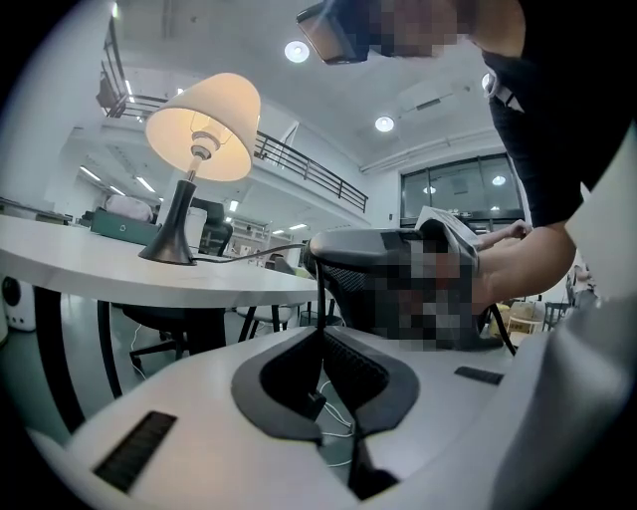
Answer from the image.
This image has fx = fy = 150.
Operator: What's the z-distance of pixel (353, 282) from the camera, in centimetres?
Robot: 12.4 centimetres
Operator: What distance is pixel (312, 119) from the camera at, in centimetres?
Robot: 349.9 centimetres
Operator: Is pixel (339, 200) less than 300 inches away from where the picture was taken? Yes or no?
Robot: yes
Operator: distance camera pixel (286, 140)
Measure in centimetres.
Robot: 375.5 centimetres
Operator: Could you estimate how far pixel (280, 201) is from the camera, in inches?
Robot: 150.1 inches
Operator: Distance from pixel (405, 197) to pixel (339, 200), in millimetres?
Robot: 2232 millimetres
